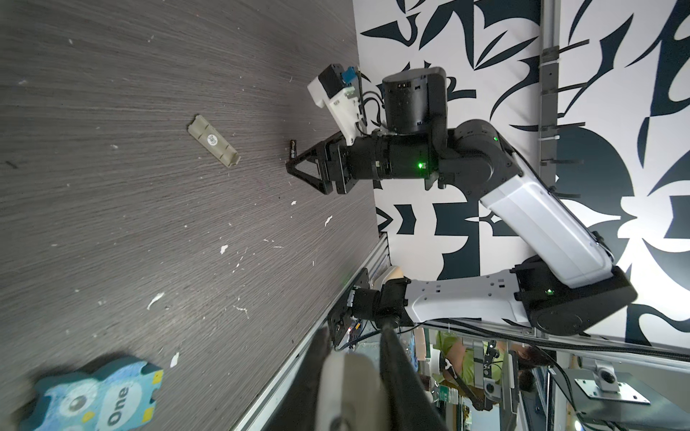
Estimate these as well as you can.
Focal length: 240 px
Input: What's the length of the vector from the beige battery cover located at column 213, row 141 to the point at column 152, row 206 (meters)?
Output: Around 0.090 m
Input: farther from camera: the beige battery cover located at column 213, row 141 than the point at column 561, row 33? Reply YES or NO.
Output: NO
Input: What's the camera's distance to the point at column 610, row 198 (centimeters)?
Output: Around 57.7 cm
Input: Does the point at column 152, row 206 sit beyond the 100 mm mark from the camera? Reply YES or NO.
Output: YES
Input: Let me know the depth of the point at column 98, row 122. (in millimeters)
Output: Around 188 mm
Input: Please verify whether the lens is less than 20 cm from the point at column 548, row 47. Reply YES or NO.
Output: NO
